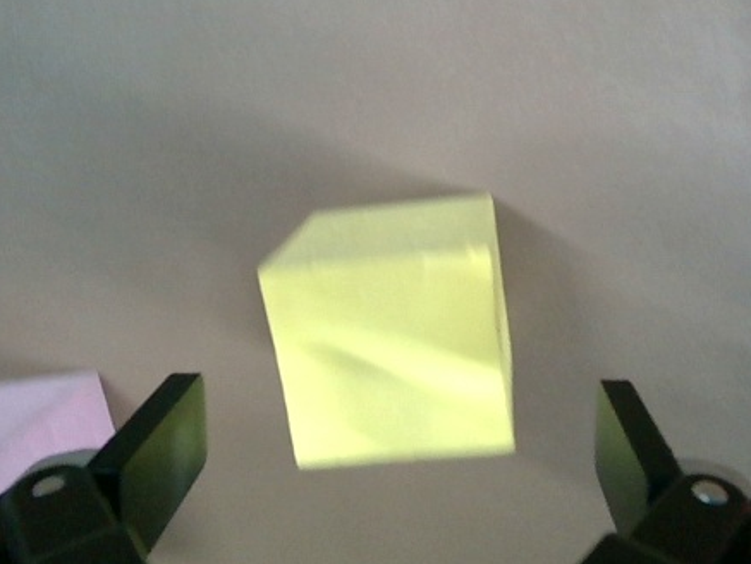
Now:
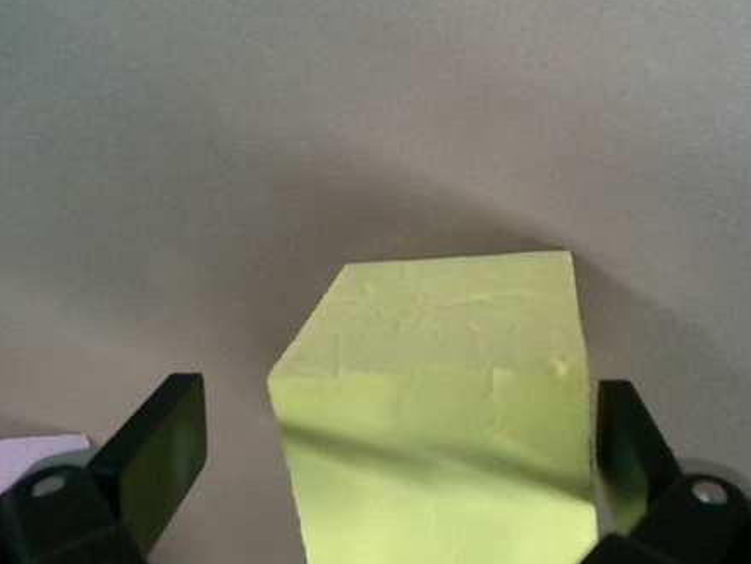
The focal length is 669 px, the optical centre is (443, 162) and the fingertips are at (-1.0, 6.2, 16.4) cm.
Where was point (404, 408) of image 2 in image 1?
[363, 297]
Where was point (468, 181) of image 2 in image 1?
[409, 144]
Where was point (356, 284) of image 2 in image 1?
[323, 222]
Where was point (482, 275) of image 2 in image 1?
[422, 212]
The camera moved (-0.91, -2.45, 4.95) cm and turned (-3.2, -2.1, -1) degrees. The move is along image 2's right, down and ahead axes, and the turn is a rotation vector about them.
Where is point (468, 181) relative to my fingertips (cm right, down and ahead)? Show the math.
In image 1: (409, 144)
Lens distortion: small
Without the rotation = (409, 144) rotated by (3.2, 2.1, 1) degrees = (434, 106)
Shift in y = 106 - 181 = -75 px
Pixels from centre = 106 - 162 = -56 px
Depth = (focal length * move down - pixels from centre * move ahead) / shift = (669 * (-2.45) - (-56) * 4.95) / (-75) = (-1639.05 - (-277.2)) / (-75) = -1361.85 / (-75) = 18.2 cm
Right of the camera = (x - centre x) * depth / focal length = (468 - 443) * 18.2 / 669 = 0.7 cm
Down from the camera = (y - centre y) * depth / focal length = (181 - 162) * 18.2 / 669 = 0.5 cm
Offset = (right, down, depth) - fingertips = (0.7, 0.5, 18.2) - (-1.0, 6.2, 16.4) = (1.7, -5.7, 1.8) cm
Would closing now pinch that exact spot? no
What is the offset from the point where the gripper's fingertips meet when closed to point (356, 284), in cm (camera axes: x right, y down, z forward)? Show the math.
In image 1: (323, 222)
Lens distortion: small
Without the rotation = (323, 222) rotated by (3.2, 2.1, 1) degrees = (348, 182)
Shift in y = 182 - 284 = -102 px
Pixels from centre = 182 - 162 = 20 px
Depth = (focal length * move down - pixels from centre * move ahead) / shift = (669 * (-2.45) - 20 * 4.95) / (-102) = (-1639.05 - 99) / (-102) = -1738.05 / (-102) = 17.0 cm
Right of the camera = (x - centre x) * depth / focal length = (356 - 443) * 17.0 / 669 = -2.2 cm
Down from the camera = (y - centre y) * depth / focal length = (284 - 162) * 17.0 / 669 = 3.1 cm
Offset = (right, down, depth) - fingertips = (-2.2, 3.1, 17.0) - (-1.0, 6.2, 16.4) = (-1.2, -3.1, 0.6) cm
Would closing now pinch that exact spot? no
